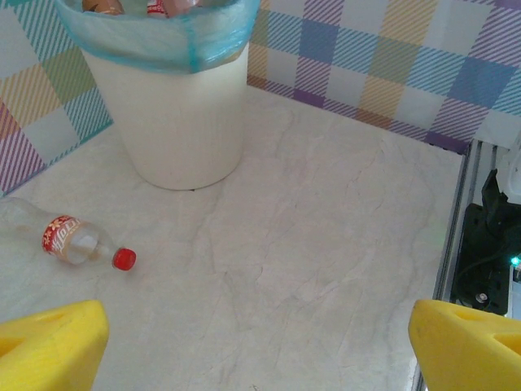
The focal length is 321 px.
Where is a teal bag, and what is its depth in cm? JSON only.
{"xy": [204, 41], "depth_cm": 37.5}
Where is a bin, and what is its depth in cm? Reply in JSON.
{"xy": [175, 114], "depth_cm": 45.1}
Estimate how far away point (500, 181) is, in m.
0.41
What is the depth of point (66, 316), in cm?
7.8
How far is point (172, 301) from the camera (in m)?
0.45
